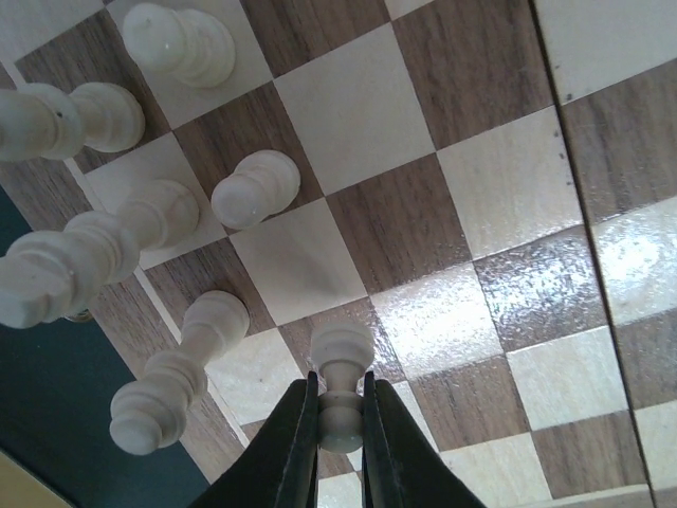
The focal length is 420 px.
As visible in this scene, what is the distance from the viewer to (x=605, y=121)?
0.093 metres

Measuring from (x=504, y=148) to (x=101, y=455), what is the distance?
0.209 meters

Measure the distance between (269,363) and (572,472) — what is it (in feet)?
0.339

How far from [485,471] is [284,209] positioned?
0.355ft

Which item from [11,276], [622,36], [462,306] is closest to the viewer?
[11,276]

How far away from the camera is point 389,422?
0.068 m

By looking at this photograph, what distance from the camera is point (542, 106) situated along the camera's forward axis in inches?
3.69

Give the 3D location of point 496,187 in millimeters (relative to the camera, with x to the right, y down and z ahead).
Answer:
(38, -17, 102)

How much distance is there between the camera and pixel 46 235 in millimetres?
72

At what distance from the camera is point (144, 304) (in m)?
0.126

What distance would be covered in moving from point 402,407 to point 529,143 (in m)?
0.067

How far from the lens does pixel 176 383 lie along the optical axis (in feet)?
0.289

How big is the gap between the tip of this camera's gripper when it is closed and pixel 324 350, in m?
0.012

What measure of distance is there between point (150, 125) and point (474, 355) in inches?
4.25

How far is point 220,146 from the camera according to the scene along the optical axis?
10.5 cm

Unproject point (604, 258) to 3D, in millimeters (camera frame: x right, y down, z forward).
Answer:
(68, 0, 105)

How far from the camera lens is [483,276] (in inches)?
4.35

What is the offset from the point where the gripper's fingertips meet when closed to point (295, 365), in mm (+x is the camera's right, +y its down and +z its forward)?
(-14, 0, 32)

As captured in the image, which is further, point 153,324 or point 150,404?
point 153,324

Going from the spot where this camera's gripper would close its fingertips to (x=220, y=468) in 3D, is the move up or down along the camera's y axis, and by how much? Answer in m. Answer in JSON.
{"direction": "down", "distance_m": 0.043}

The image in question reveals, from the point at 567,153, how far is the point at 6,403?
9.29 inches

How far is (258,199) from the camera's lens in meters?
0.084

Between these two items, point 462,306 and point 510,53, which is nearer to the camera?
point 510,53

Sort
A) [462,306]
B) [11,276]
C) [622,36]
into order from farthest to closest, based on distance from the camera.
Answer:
[462,306], [622,36], [11,276]

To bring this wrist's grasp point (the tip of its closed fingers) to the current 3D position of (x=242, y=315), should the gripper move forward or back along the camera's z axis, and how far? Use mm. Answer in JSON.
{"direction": "forward", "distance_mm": 25}

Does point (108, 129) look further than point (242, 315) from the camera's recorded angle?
No

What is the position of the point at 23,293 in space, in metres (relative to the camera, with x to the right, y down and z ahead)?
(-0.050, 0.006, 0.064)
